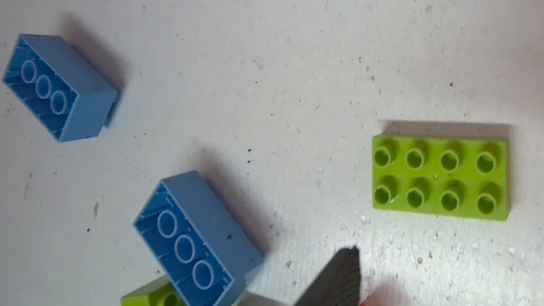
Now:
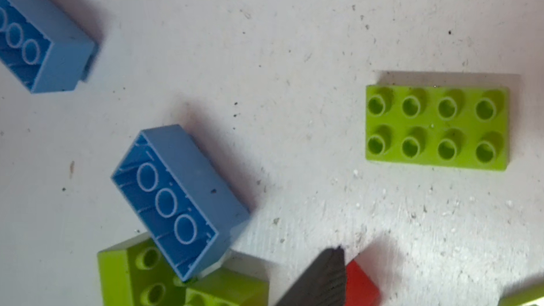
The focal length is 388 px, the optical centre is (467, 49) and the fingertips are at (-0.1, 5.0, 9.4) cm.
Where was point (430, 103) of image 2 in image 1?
[433, 155]
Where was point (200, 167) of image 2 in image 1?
[216, 213]
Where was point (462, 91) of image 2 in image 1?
[463, 144]
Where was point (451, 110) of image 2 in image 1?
[453, 162]
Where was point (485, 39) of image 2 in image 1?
[485, 91]
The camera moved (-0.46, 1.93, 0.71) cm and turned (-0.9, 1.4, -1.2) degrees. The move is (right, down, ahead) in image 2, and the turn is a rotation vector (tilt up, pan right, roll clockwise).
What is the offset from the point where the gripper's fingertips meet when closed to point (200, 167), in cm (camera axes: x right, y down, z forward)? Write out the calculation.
Match in image 1: (216, 213)
Lens distortion: small, but non-square pixels can throw off triangulation
Depth ≈ 19.4 cm
Right of the camera ≈ -13.4 cm
Down from the camera ≈ 5.5 cm
From the fingertips = (right, down, depth) − fingertips = (-13.4, 5.5, 19.4) − (-0.1, 5.0, 9.4) = (-13.3, 0.5, 10.0) cm
Would the fingertips close on that exact spot? no
